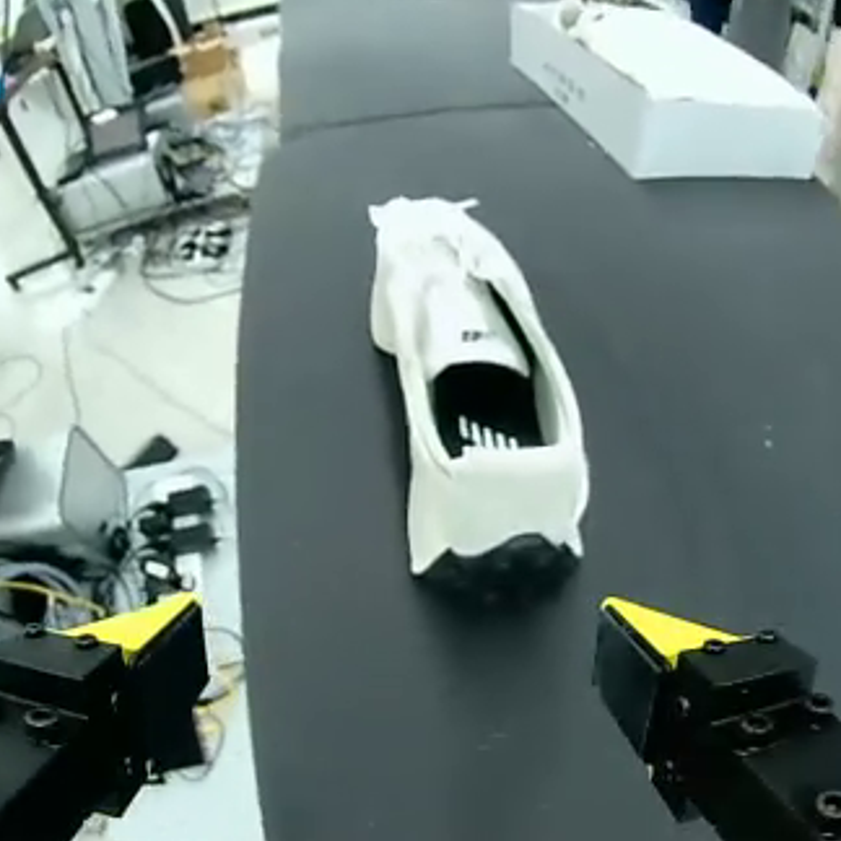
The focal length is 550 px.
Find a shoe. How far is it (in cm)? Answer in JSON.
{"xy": [499, 476], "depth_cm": 21.3}
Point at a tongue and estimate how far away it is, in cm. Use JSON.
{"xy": [465, 333], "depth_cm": 28.1}
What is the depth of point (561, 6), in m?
0.60
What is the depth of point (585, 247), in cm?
44.0
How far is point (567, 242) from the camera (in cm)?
44.6
